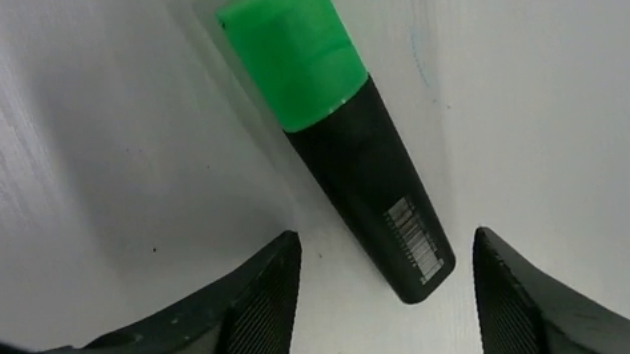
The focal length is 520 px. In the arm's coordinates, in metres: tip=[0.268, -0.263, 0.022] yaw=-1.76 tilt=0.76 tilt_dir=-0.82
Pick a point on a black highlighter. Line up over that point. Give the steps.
Black highlighter: at (378, 202)
Where the gripper would land: (378, 237)
Offset right in the picture: about -0.001 m
Offset up in the picture: about 0.010 m
Picture right, in the arm's axes = (cos(yaw), sin(yaw)) = (cos(-1.76), sin(-1.76)) = (-0.188, -0.982)
Picture up, in the arm's axes = (-sin(yaw), cos(yaw)) = (0.982, -0.188)
Move = offset right * picture right + offset up * picture up = -0.001 * (-0.188, -0.982) + 0.010 * (0.982, -0.188) = (0.010, -0.001) m
Target = tip + move = (0.268, -0.263) + (0.010, -0.001) = (0.278, -0.264) m
Distance to move = sqrt(0.010^2 + (-0.001)^2) = 0.010 m
Lined up already (within 0.02 m)? 0.010 < 0.02, so yes
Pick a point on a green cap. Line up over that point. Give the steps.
Green cap: at (295, 40)
Where the gripper would land: (378, 237)
Offset right in the picture: about -0.024 m
Offset up in the picture: about 0.056 m
Picture right, in the arm's axes = (cos(yaw), sin(yaw)) = (cos(-1.76), sin(-1.76)) = (-0.188, -0.982)
Picture up, in the arm's axes = (-sin(yaw), cos(yaw)) = (0.982, -0.188)
Move = offset right * picture right + offset up * picture up = -0.024 * (-0.188, -0.982) + 0.056 * (0.982, -0.188) = (0.060, 0.013) m
Target = tip + move = (0.268, -0.263) + (0.060, 0.013) = (0.328, -0.250) m
Distance to move = sqrt(0.060^2 + 0.013^2) = 0.061 m
Lined up already (within 0.02 m)? 0.061 >= 0.02, so no
